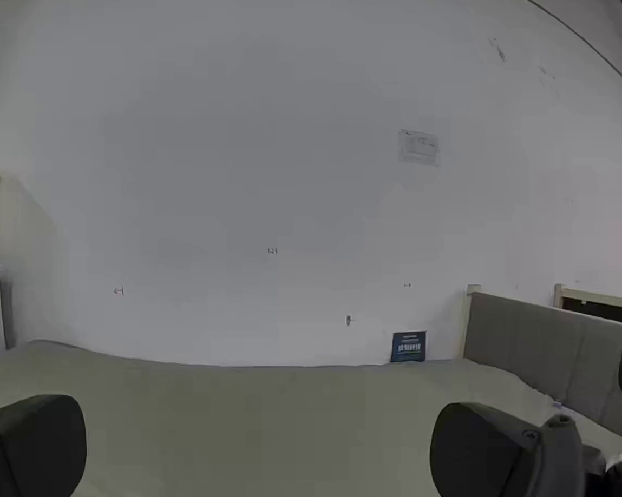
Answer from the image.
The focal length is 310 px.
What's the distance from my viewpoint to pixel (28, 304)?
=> 99.2 centimetres.
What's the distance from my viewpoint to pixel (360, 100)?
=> 129.6 centimetres.
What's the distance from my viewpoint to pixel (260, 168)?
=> 121.3 centimetres.
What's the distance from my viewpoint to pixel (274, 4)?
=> 122.2 centimetres.
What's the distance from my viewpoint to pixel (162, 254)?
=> 113.1 centimetres.
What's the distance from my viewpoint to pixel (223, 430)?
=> 65.5 centimetres.
